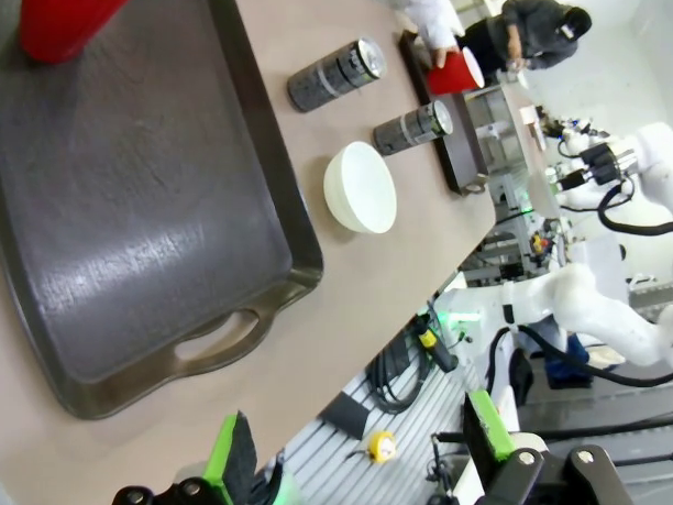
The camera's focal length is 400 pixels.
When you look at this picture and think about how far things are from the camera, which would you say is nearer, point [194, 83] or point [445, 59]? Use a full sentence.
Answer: Between point [445, 59] and point [194, 83], the nearer to the camera turns out to be point [194, 83].
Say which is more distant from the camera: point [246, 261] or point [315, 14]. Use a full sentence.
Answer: In this photo, of point [246, 261] and point [315, 14], the more distant one is point [315, 14].
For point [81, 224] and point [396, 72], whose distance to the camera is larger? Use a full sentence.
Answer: As for point [81, 224] and point [396, 72], the farther away is point [396, 72].
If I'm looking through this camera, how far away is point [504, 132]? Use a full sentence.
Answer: From the lens, point [504, 132] is about 243.6 cm away.
